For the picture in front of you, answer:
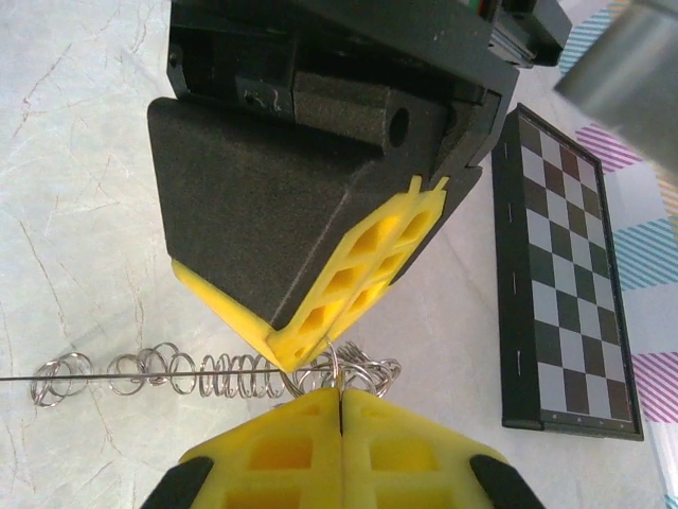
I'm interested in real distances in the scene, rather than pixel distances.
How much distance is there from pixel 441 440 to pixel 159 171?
0.257 ft

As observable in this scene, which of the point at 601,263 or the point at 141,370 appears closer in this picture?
the point at 141,370

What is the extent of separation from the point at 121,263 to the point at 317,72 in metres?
0.224

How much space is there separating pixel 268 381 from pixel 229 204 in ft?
0.728

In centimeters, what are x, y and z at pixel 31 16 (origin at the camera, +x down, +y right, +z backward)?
(-14.9, -18.8, -25.7)

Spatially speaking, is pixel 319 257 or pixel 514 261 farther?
pixel 514 261

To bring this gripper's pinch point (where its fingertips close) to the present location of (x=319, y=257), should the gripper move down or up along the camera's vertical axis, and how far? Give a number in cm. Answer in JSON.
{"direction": "up", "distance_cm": 3.5}

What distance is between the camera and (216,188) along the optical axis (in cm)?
8.0

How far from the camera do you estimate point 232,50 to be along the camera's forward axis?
0.259 ft

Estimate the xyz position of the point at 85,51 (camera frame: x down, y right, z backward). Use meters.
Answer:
(-0.134, -0.163, -0.270)

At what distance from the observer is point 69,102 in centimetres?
25.7

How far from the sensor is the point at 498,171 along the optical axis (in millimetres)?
480

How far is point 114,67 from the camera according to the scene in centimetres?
27.8

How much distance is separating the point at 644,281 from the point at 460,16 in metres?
0.655

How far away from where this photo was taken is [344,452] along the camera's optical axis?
65 millimetres

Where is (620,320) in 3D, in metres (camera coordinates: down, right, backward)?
(0.076, 0.336, -0.484)

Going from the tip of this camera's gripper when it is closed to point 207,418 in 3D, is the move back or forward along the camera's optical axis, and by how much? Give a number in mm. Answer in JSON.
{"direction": "forward", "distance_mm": 160}

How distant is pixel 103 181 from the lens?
25.6 centimetres

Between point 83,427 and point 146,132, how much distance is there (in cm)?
18.4

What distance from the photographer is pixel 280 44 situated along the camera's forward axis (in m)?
0.070

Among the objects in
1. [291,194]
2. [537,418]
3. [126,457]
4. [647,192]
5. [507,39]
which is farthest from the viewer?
[647,192]

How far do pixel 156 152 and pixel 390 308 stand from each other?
0.285 m

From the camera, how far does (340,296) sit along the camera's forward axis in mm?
91

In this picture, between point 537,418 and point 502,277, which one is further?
point 502,277

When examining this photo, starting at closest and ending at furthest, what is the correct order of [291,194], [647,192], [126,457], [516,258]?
[291,194]
[126,457]
[516,258]
[647,192]

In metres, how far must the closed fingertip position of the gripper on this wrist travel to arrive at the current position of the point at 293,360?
0.017

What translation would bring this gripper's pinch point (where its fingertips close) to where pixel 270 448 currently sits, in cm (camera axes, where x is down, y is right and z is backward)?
(-0.2, -1.2, 2.2)
